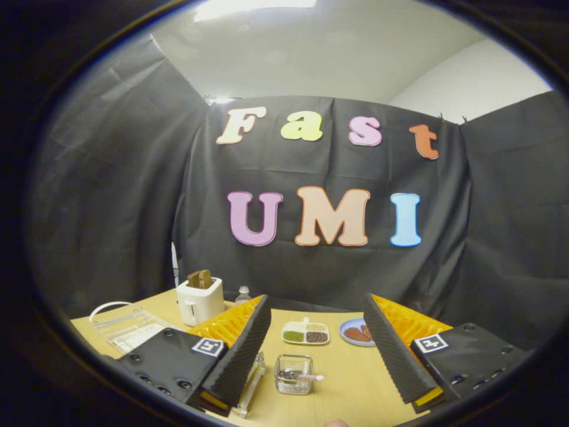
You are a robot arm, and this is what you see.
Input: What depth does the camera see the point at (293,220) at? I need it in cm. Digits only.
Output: 94.4
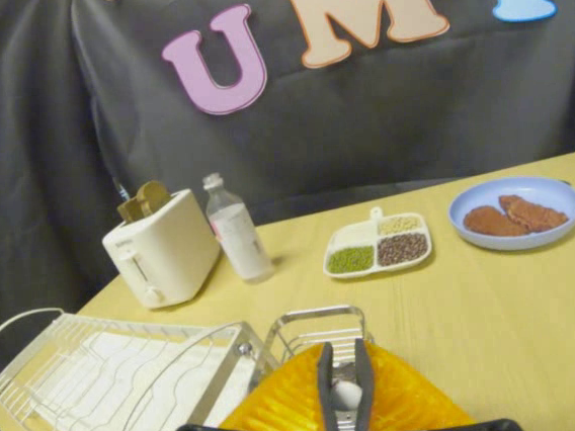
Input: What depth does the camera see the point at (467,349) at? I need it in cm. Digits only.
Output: 25.5
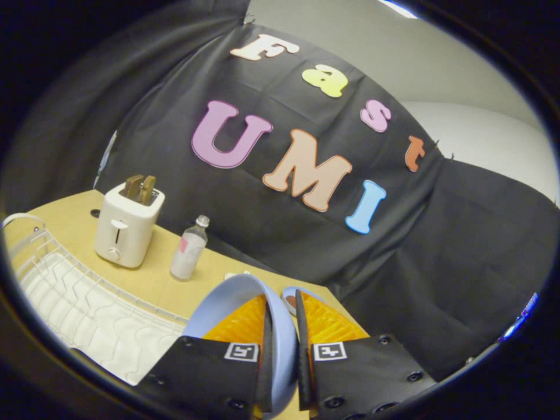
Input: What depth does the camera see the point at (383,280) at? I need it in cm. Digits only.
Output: 96.4
